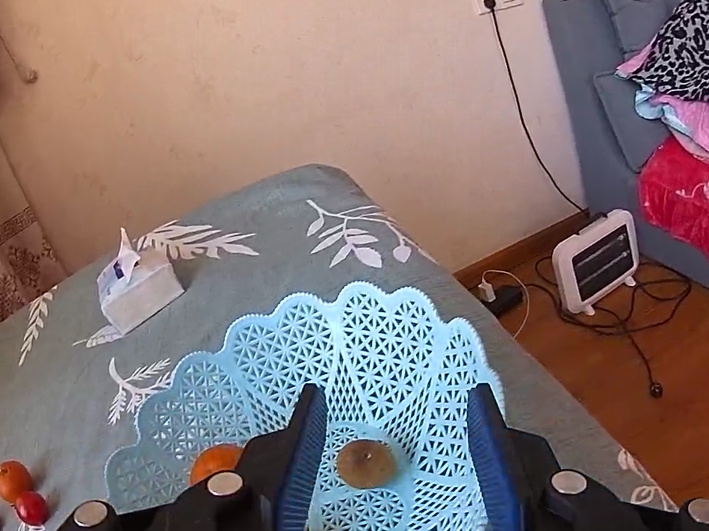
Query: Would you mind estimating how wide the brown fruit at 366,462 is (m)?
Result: The physical width of the brown fruit at 366,462 comes out to 0.029 m.
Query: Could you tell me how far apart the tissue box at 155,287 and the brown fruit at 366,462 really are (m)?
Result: The tissue box at 155,287 and the brown fruit at 366,462 are 0.366 m apart.
